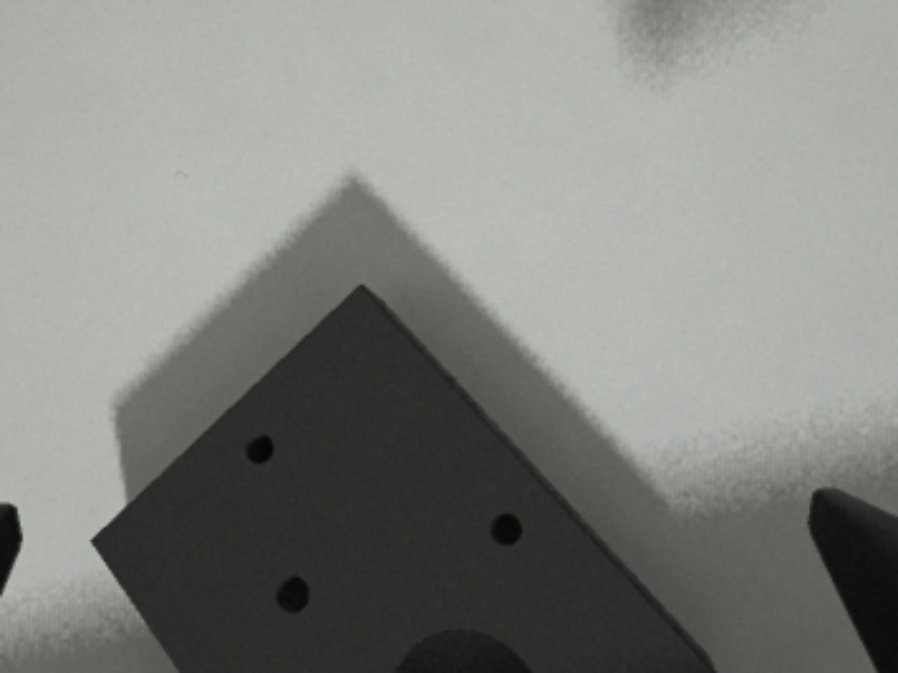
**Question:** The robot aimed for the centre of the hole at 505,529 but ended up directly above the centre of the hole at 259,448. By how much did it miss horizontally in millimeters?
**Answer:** Approx. 39 mm.

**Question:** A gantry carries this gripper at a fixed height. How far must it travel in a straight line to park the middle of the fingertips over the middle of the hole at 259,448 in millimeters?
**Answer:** Approx. 34 mm.

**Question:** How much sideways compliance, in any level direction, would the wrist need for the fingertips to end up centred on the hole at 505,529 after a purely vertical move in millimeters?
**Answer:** Approx. 5 mm.

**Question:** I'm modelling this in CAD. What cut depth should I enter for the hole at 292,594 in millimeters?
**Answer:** Approx. 6 mm.

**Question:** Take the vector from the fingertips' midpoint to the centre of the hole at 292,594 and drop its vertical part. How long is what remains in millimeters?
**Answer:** Approx. 29 mm.

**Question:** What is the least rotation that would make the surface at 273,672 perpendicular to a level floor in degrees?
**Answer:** Approx. 90 degrees.

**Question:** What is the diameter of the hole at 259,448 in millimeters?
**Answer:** Approx. 5 mm.

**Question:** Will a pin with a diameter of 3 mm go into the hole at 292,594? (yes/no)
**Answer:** Yes.

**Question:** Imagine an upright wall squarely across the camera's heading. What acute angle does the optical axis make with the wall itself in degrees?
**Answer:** Approx. 15 degrees.

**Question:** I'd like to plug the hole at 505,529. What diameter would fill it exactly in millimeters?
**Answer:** Approx. 4 mm.

